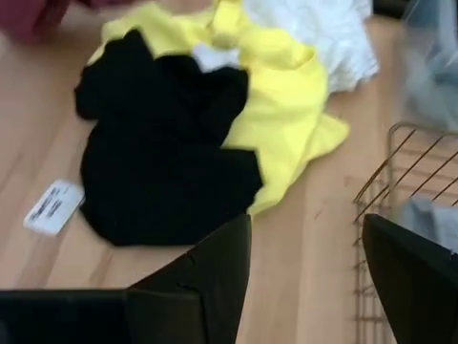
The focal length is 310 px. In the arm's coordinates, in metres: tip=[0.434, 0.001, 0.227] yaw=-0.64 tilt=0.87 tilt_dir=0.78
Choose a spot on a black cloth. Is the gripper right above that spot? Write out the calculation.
Black cloth: pixel (161, 154)
Going straight down, the gripper lands at: (246, 299)
Offset right in the image ≈ -0.084 m
Offset up in the image ≈ 0.097 m
Image right, in the arm's axes = (cos(yaw), sin(yaw)) = (cos(-0.64), sin(-0.64)) = (0.802, -0.597)
Image up, in the arm's axes = (-sin(yaw), cos(yaw)) = (0.597, 0.802)
Move = offset right * image right + offset up * image up = -0.084 * (0.802, -0.597) + 0.097 * (0.597, 0.802) = (-0.009, 0.128) m
New position = tip + move = (0.434, 0.001) + (-0.009, 0.128) = (0.425, 0.129) m
Length of the move = sqrt((-0.009)^2 + 0.128^2) = 0.128 m
Lined up (within 0.02 m)? 0.128 >= 0.02, so no
